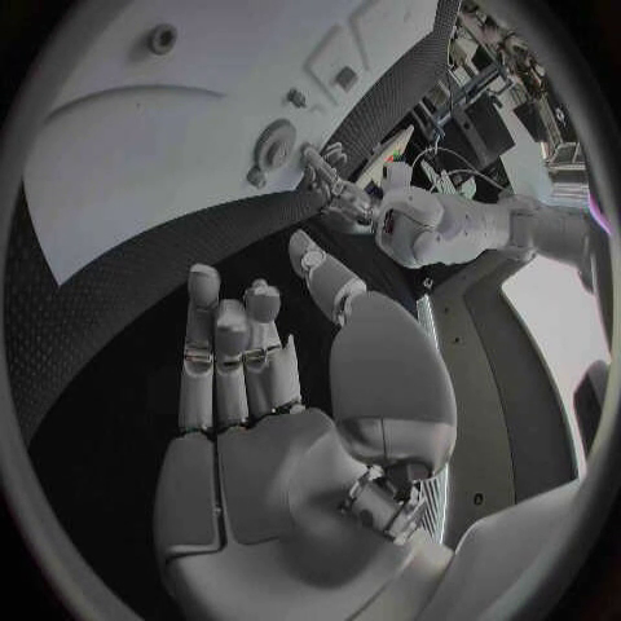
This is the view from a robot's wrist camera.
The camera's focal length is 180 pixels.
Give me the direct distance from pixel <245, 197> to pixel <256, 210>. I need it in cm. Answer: Around 7.2 cm, point to point.
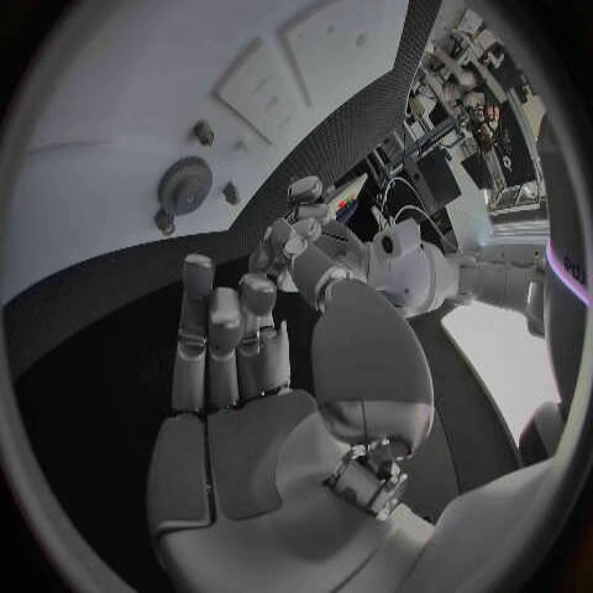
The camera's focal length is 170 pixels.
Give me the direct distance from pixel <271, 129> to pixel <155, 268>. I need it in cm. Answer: Around 24.0 cm, point to point.
